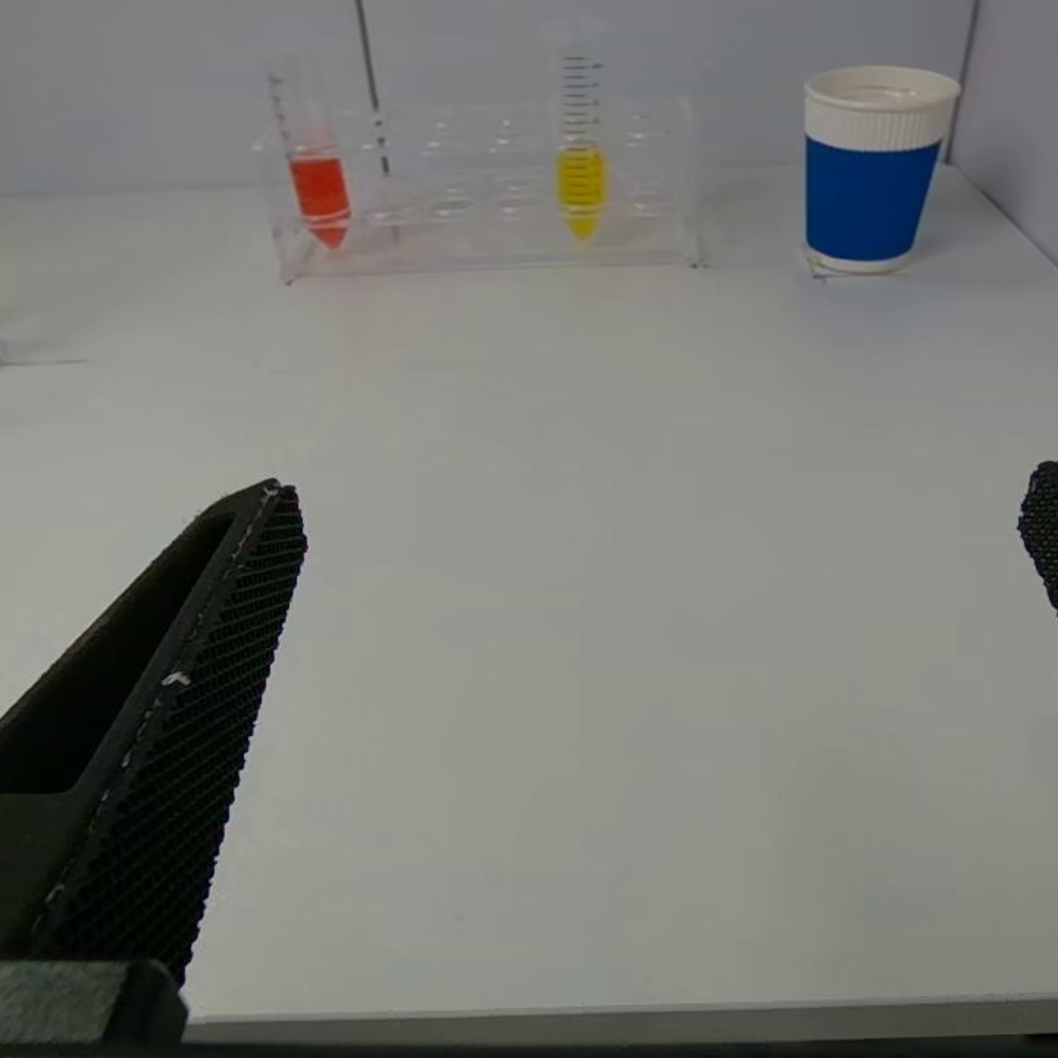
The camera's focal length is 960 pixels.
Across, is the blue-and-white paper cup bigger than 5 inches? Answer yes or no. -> No.
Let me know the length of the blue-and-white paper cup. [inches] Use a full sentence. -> A ruler laid along the blue-and-white paper cup would read about 4.2 inches.
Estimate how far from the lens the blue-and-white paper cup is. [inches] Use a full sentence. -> In camera coordinates, the blue-and-white paper cup has a depth of 18.0 inches.
